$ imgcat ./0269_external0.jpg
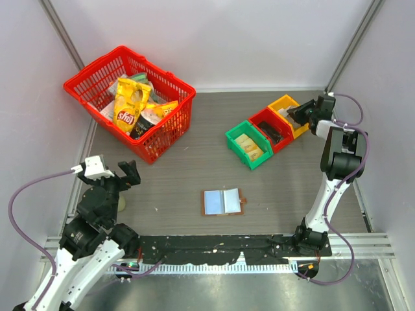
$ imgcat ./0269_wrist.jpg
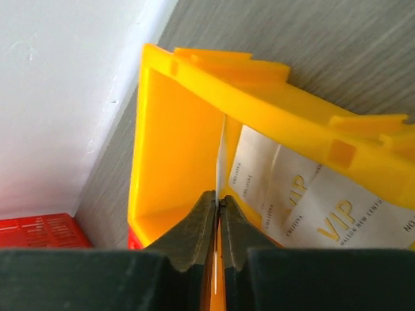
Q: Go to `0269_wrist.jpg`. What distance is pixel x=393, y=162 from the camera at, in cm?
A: about 7.0 cm
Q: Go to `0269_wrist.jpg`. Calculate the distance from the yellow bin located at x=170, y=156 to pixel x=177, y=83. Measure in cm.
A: about 4.7 cm
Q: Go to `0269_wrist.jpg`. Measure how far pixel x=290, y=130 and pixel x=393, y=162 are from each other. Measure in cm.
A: about 3.1 cm
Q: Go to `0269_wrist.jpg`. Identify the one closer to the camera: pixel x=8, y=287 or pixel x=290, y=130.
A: pixel x=8, y=287
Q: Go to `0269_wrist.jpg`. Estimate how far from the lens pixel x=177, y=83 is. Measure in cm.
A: about 16.7 cm
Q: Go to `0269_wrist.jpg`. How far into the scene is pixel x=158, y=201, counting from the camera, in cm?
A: about 20.4 cm
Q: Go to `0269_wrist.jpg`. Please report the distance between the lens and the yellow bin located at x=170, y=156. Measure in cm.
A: about 19.3 cm
